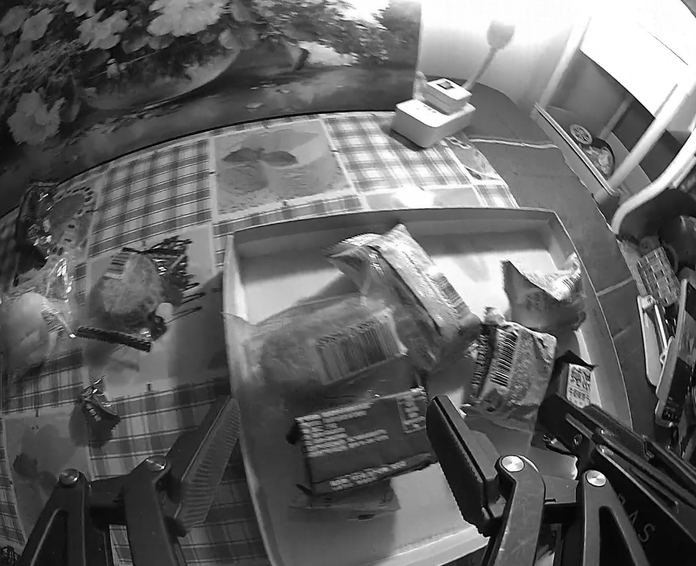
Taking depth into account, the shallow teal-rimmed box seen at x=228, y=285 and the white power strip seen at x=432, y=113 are 0.275 meters apart.
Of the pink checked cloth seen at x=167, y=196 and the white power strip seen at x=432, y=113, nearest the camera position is the pink checked cloth.
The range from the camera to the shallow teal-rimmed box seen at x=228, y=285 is 0.186 meters.
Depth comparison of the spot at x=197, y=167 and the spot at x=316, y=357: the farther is the spot at x=197, y=167.
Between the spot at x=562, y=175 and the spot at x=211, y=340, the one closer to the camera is the spot at x=211, y=340.
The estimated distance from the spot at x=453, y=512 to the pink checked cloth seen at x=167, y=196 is 0.341 meters.
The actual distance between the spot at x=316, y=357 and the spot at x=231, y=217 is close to 0.155 meters.
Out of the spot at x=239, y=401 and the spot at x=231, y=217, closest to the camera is the spot at x=239, y=401.
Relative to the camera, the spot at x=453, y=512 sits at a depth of 0.159 meters.
